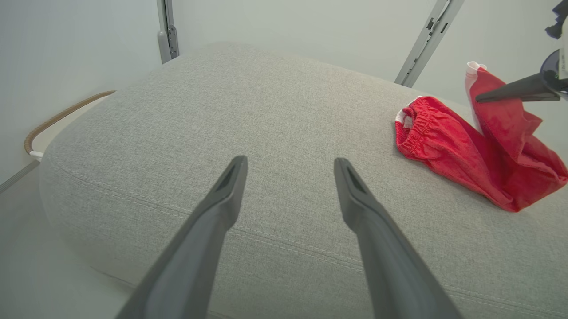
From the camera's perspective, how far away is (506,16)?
0.657m

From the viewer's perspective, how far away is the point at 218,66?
40.2cm

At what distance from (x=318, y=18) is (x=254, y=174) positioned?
0.777 m

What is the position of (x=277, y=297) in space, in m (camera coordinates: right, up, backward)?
(-0.007, -0.156, -0.231)

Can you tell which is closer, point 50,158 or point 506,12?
point 50,158

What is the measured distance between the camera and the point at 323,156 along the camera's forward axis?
0.275 m

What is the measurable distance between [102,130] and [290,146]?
22.7 centimetres

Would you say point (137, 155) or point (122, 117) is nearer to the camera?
point (137, 155)

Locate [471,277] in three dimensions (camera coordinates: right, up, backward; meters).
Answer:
(0.197, -0.131, -0.217)

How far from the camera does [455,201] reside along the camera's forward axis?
0.262 m

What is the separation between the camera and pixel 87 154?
0.232 meters

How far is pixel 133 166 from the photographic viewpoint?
230 mm

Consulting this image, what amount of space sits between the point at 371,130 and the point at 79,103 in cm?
71.6

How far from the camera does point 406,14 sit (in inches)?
28.70

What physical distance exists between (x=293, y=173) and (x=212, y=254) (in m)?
0.186

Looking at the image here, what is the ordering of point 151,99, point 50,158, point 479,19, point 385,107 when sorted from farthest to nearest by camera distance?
1. point 479,19
2. point 385,107
3. point 151,99
4. point 50,158

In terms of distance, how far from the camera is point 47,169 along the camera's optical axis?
23.3cm

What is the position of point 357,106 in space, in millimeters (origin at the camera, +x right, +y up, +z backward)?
(127, 80, -370)

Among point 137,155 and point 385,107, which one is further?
point 385,107

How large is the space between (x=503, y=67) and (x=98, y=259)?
1.221m

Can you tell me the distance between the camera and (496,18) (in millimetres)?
669

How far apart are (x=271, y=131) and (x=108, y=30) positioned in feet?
2.108

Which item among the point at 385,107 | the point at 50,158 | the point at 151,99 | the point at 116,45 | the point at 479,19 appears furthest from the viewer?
the point at 479,19
